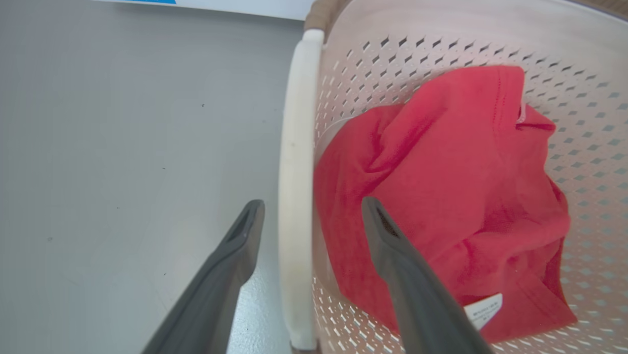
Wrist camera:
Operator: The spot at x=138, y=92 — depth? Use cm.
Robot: Roughly 23.0 centimetres from the viewpoint.
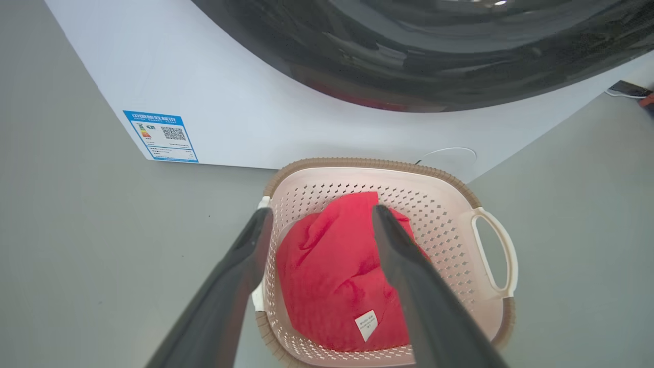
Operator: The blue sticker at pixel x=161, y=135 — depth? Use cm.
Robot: Roughly 35.1 centimetres from the viewpoint.
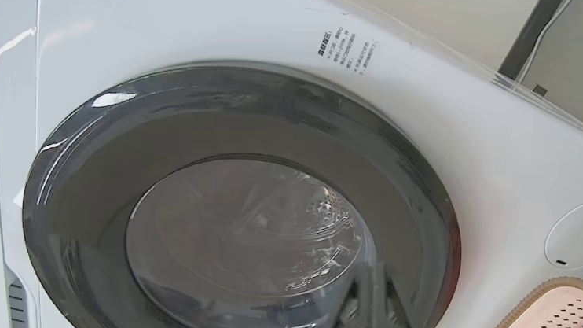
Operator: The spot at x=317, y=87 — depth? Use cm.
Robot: Roughly 34.2 centimetres from the viewpoint.
